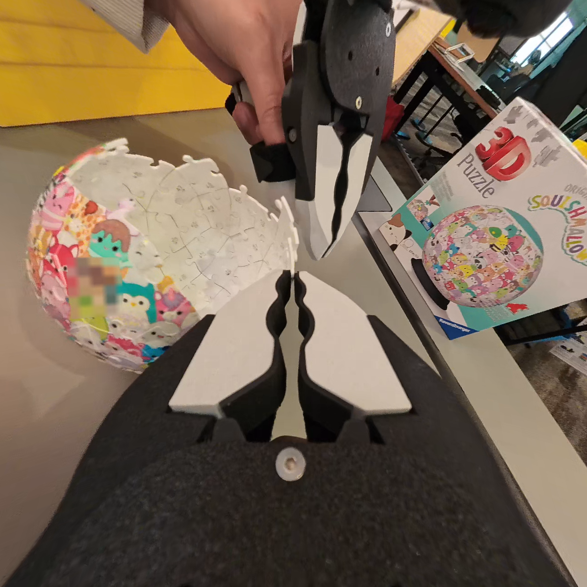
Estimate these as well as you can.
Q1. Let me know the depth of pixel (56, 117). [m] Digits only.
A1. 0.23

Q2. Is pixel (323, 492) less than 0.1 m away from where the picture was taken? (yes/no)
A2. Yes

